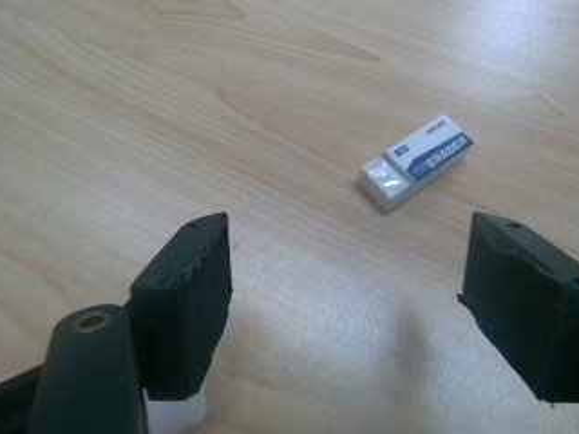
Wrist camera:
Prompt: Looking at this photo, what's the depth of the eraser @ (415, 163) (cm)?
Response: About 14.2 cm.

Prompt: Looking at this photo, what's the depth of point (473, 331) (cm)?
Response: About 12.4 cm.

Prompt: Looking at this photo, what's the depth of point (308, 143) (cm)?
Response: About 16.1 cm.

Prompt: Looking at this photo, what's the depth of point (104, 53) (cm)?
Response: About 18.9 cm.

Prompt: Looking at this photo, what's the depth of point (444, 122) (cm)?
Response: About 15.0 cm.

